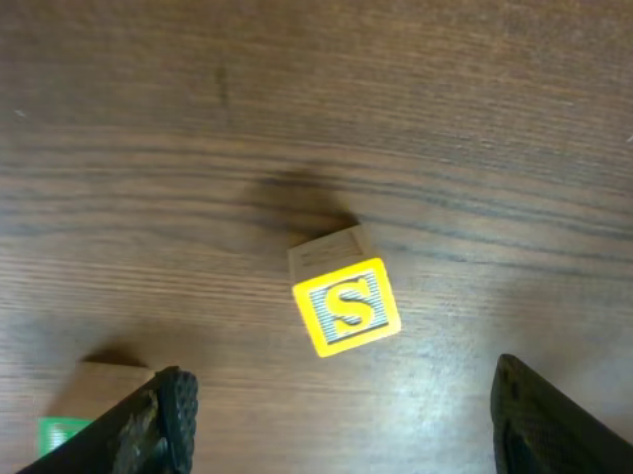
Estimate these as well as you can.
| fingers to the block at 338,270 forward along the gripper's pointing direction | 4.7 centimetres |
